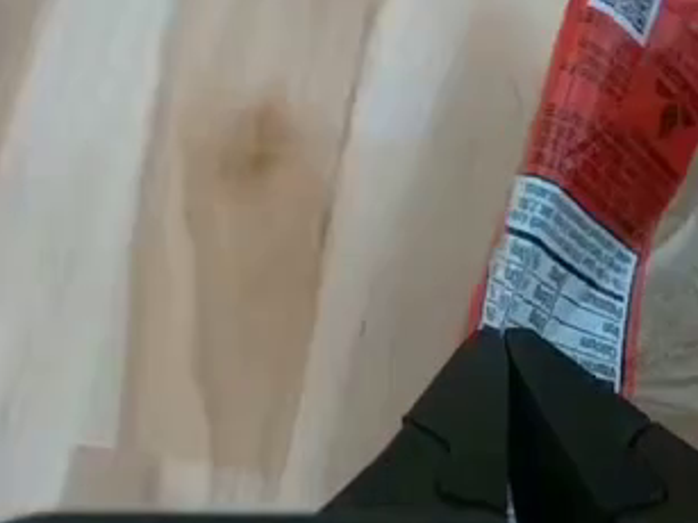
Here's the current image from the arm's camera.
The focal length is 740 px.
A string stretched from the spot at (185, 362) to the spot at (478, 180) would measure 7.5 cm.
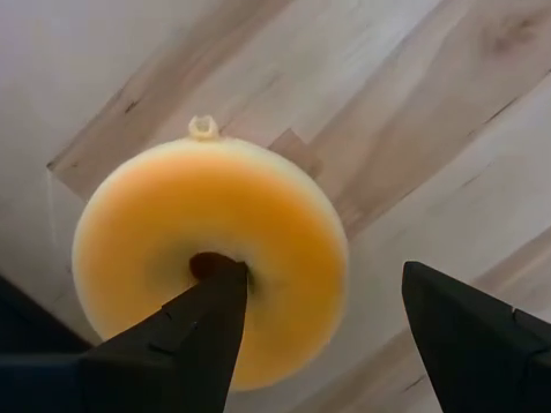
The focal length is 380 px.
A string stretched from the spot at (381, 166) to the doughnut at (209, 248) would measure 6.4 cm.
